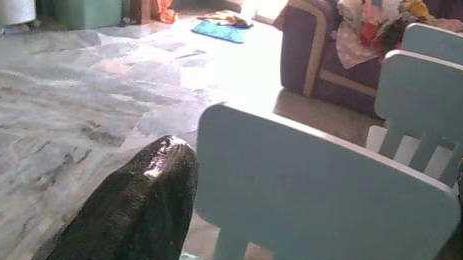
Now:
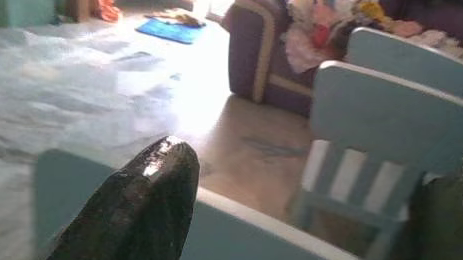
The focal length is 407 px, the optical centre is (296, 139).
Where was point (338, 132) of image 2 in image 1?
[400, 113]
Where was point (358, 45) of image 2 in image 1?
[413, 38]
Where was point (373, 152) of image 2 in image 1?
[430, 134]
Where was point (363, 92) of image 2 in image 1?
[425, 76]
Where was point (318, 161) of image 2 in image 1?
[378, 142]
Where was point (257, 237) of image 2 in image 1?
[373, 168]
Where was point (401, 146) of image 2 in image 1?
[457, 125]
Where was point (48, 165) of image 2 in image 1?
[212, 117]
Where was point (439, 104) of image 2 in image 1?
out of view
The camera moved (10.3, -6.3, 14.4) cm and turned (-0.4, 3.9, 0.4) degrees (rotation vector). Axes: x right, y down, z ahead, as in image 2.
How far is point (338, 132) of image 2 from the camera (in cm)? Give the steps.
Match in image 1: (400, 113)
Lens distortion: small
Without the rotation = (400, 113) rotated by (0.4, -3.9, -0.4) degrees = (371, 110)
Parallax in x = 371 - 338 = 33 px
Pixels from centre = 371 - 296 = 75 px
Depth = (focal length · move right - pixels from centre · move ahead) / parallax = (407 · 10.3 - 75 · 14.4) / 33 = (4192.1 - 1080) / 33 = 3112.1 / 33 = 94.3 cm
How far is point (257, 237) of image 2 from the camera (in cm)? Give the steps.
Match in image 1: (373, 168)
Lens distortion: small
Without the rotation = (373, 168) rotated by (0.4, -3.9, -0.4) degrees = (345, 164)
Parallax in x = 345 - 257 = 88 px
Pixels from centre = 345 - 296 = 49 px
Depth = (focal length · move right - pixels from centre · move ahead) / parallax = (407 · 10.3 - 49 · 14.4) / 88 = (4192.1 - 705.6) / 88 = 3486.5 / 88 = 39.6 cm
